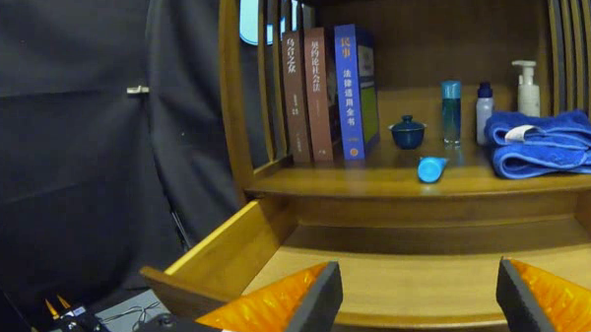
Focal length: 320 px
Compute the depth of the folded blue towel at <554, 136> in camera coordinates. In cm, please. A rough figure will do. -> The folded blue towel at <554, 136> appears at a camera distance of 32cm.
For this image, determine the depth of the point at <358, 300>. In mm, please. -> The camera is separated from the point at <358, 300> by 337mm.
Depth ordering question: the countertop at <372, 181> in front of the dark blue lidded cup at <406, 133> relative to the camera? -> Yes
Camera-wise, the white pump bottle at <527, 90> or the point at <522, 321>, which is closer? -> Depth-wise, of the white pump bottle at <527, 90> and the point at <522, 321>, the nearer is the point at <522, 321>.
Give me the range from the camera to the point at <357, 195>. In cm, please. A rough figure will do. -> The point at <357, 195> lies at roughly 40cm from the camera.
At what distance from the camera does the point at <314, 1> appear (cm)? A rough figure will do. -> The camera sees the point at <314, 1> at a depth of 60cm.
